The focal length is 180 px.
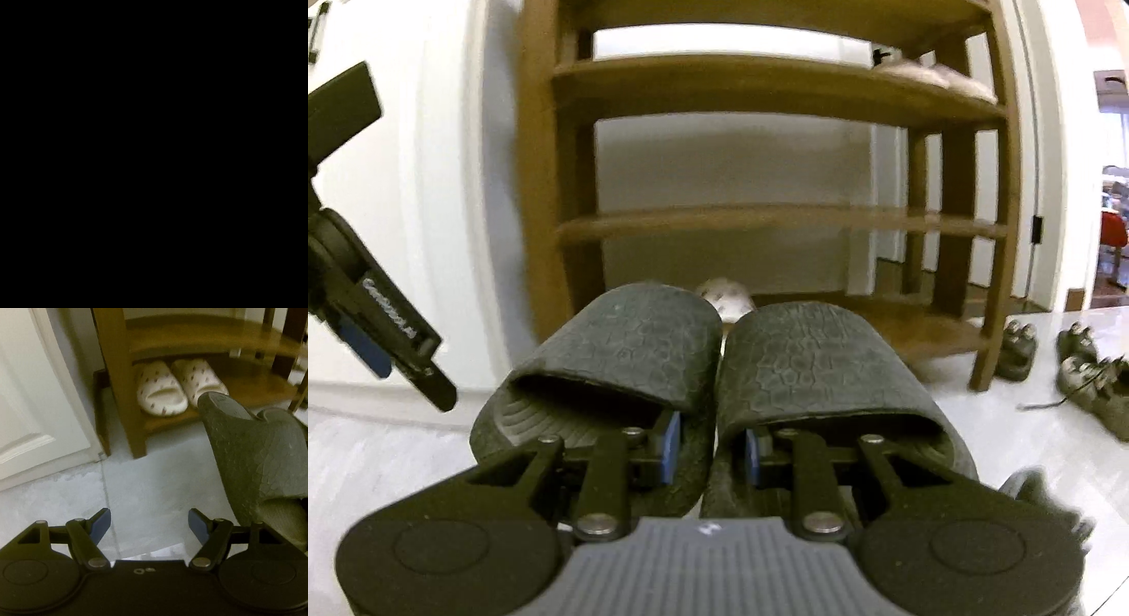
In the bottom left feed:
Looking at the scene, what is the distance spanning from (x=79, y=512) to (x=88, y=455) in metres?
0.148

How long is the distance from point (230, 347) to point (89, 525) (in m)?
0.363

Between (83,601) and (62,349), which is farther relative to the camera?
(62,349)

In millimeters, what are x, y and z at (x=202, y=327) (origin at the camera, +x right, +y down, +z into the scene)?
(108, -298, 296)

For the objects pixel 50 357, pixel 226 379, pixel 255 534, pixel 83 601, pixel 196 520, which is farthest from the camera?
pixel 226 379

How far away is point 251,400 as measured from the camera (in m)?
0.427

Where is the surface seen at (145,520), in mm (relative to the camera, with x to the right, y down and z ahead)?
(-19, 127, 372)

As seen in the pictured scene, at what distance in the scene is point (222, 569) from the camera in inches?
2.08

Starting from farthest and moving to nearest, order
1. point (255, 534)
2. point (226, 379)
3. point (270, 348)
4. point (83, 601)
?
1. point (226, 379)
2. point (270, 348)
3. point (255, 534)
4. point (83, 601)

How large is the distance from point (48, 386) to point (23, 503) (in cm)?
36.4

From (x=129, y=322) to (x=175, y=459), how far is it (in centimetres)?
38.5

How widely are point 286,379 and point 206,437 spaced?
469 millimetres

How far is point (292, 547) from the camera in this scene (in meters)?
0.058

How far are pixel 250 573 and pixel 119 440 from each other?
485mm

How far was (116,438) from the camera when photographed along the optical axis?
1.666 ft

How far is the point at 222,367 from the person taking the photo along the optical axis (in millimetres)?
533

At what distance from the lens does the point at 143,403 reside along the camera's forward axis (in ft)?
1.263

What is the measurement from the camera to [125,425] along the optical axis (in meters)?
0.358

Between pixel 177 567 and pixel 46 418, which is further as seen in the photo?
pixel 46 418

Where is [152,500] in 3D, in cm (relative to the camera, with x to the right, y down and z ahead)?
(-0.3, 8.8, 39.7)

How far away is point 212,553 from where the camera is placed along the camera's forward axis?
0.209 feet

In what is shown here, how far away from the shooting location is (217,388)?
1.303 feet
